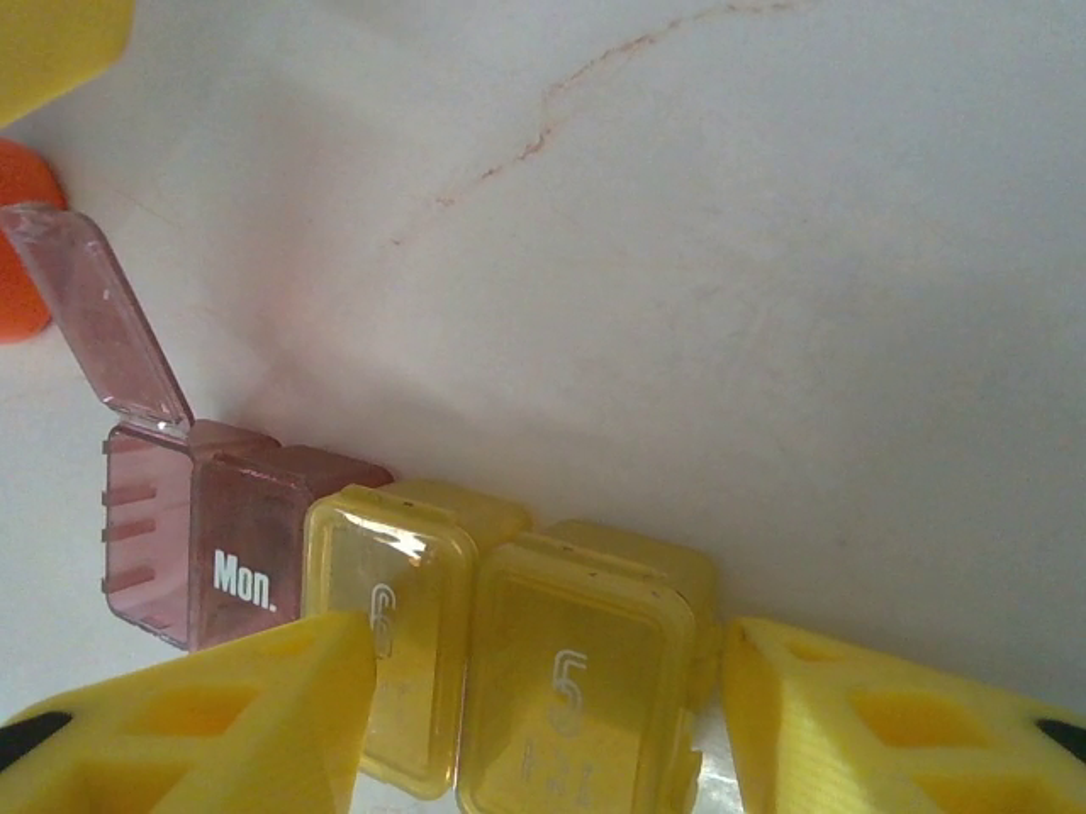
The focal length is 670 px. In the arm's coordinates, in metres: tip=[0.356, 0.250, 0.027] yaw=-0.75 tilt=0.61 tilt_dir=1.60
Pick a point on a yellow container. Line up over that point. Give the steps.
Yellow container: pixel (594, 623)
Where the gripper would land: (549, 645)
Offset right in the picture ≈ 0.012 m
Offset up in the picture ≈ 0.009 m
Picture right, in the arm's axes = (cos(yaw), sin(yaw)) = (cos(-0.75), sin(-0.75)) = (0.732, -0.682)
Picture up, in the arm's axes = (-sin(yaw), cos(yaw)) = (0.682, 0.732)
Move = offset right * picture right + offset up * picture up = 0.012 * (0.732, -0.682) + 0.009 * (0.682, 0.732) = (0.015, -0.002) m
Target = tip + move = (0.356, 0.250) + (0.015, -0.002) = (0.371, 0.248) m
Length of the move = sqrt(0.015^2 + (-0.002)^2) = 0.015 m
Already lined up (within 0.02 m)? 0.015 < 0.02, so yes
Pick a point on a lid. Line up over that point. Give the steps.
Lid: pixel (65, 253)
Where the gripper would land: (549, 645)
Offset right in the picture ≈ -0.069 m
Offset up in the picture ≈ 0.057 m
Picture right, in the arm's axes = (cos(yaw), sin(yaw)) = (cos(-0.75), sin(-0.75)) = (0.732, -0.682)
Picture up, in the arm's axes = (-sin(yaw), cos(yaw)) = (0.682, 0.732)
Move = offset right * picture right + offset up * picture up = -0.069 * (0.732, -0.682) + 0.057 * (0.682, 0.732) = (-0.012, 0.089) m
Target = tip + move = (0.356, 0.250) + (-0.012, 0.089) = (0.344, 0.339) m
Length of the move = sqrt((-0.012)^2 + 0.089^2) = 0.090 m
Already lined up (within 0.02 m)? 0.090 >= 0.02, so no
